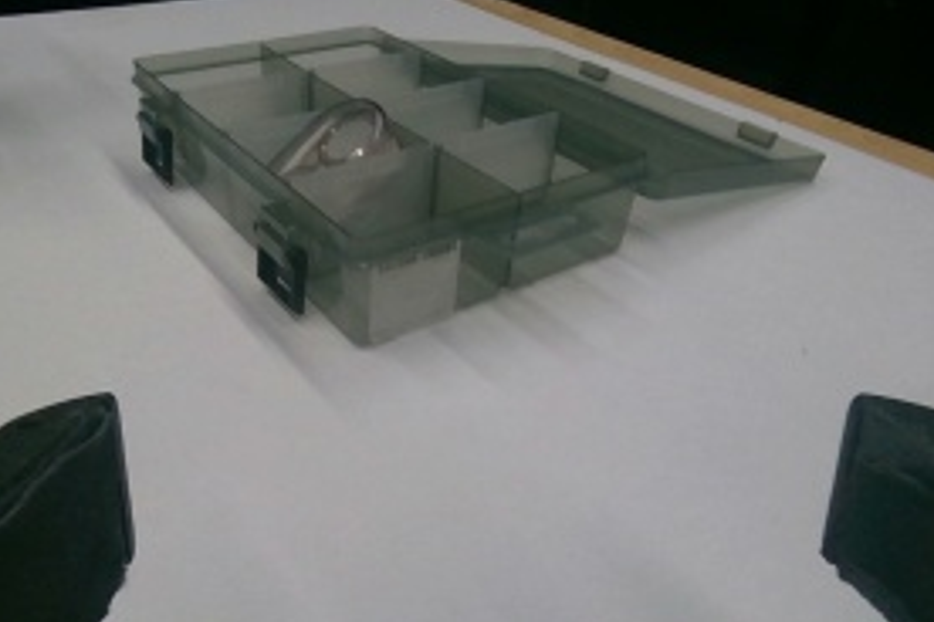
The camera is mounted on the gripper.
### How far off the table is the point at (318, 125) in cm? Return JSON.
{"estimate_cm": 3.9}

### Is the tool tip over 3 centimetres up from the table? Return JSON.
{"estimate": true}

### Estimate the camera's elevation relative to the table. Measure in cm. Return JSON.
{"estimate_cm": 14.8}

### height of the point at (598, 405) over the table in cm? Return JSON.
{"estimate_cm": 0.0}

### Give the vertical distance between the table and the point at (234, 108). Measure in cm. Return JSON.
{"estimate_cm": 3.1}

